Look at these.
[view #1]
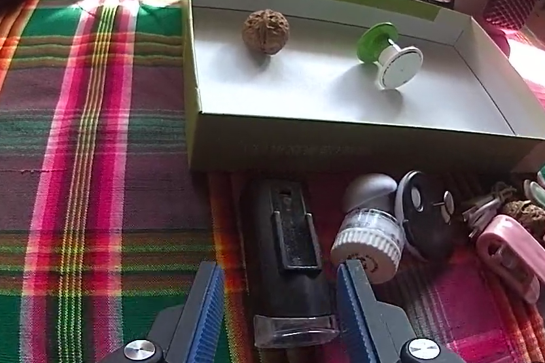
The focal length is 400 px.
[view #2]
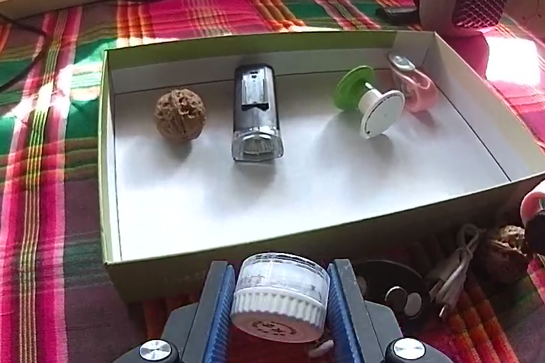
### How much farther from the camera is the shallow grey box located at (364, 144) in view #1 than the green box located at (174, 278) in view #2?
3.0 centimetres.

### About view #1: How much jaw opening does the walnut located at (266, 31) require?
2.8 centimetres.

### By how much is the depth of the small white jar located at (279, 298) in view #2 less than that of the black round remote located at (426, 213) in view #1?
6.4 centimetres.

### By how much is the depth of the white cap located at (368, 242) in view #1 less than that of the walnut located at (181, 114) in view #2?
6.6 centimetres.

